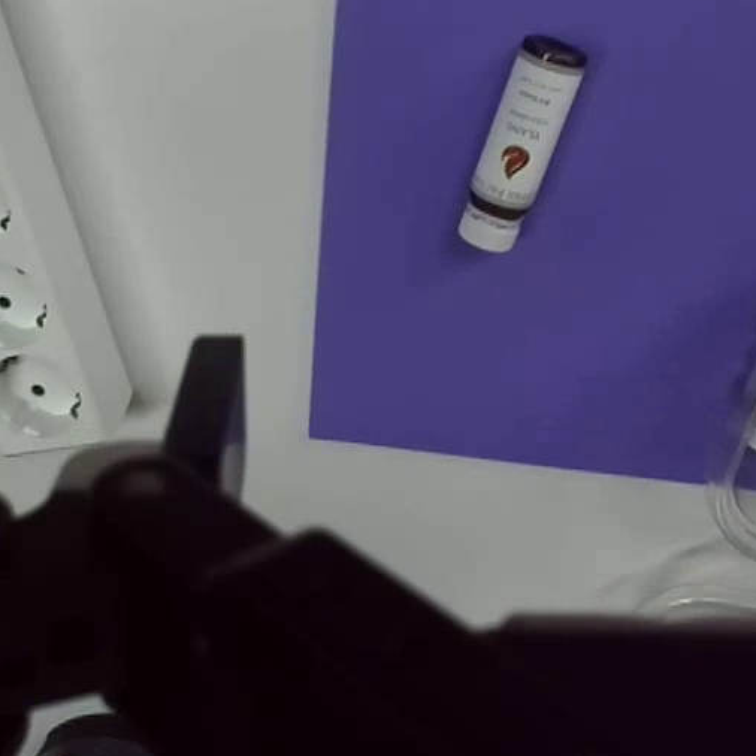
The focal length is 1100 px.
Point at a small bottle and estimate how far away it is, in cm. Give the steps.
Pixel: (549, 66)
Opposite edges: (479, 248), (559, 41)
Size in the image = √((559 - 479)² + (248 - 41)²) = 222 px
Physical size ≈ 8.2 cm
Depth = focal length × physical size / size in the image = 1100 × 8.2 / 222 = 40.6 cm
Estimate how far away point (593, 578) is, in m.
0.493
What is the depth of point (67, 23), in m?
0.412
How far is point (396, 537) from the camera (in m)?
0.495
